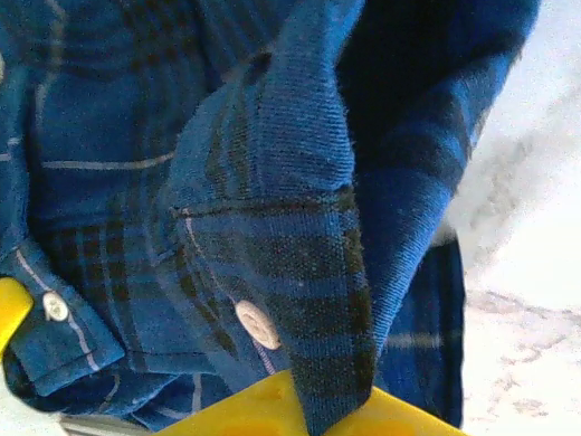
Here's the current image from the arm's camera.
Q1. how much farther is the spot at pixel (561, 98) compared to the buttoned cuff at (289, 283)
(A) 4 cm
(B) 2 cm
(C) 8 cm
A1. C

Q2. In terms of distance to the camera, which is greater: the spot at pixel (479, 321) or the spot at pixel (145, 340)?
(A) the spot at pixel (479, 321)
(B) the spot at pixel (145, 340)
A2. A

Q3. Estimate the distance between the camera and the spot at pixel (546, 218).
(A) 34 cm
(B) 17 cm
A3. B

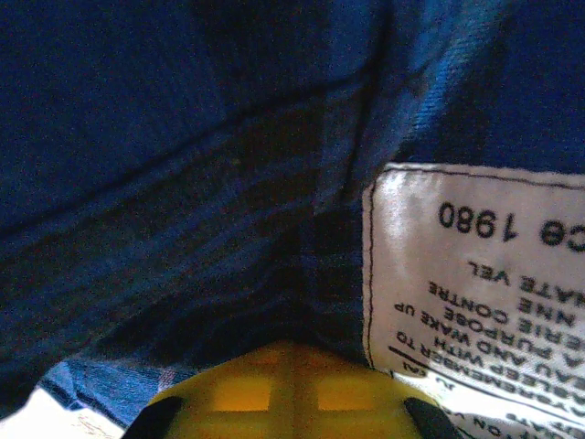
Q4. Estimate the distance between the camera and the white care label at (484, 274).
(A) 6 cm
(B) 3 cm
A4. A

